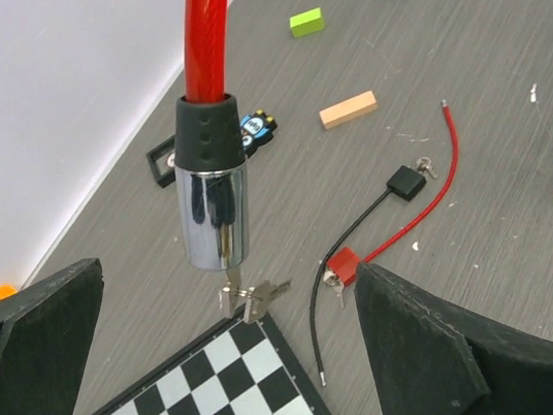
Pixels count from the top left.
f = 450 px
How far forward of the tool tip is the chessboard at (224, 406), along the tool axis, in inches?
3
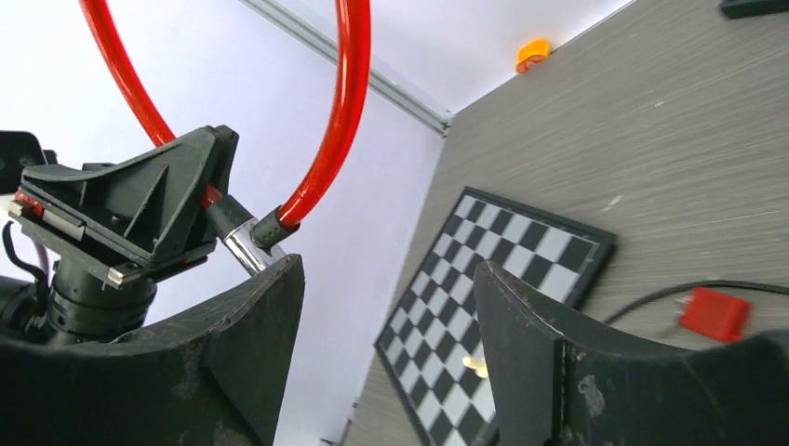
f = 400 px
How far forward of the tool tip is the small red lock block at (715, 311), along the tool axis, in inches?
2
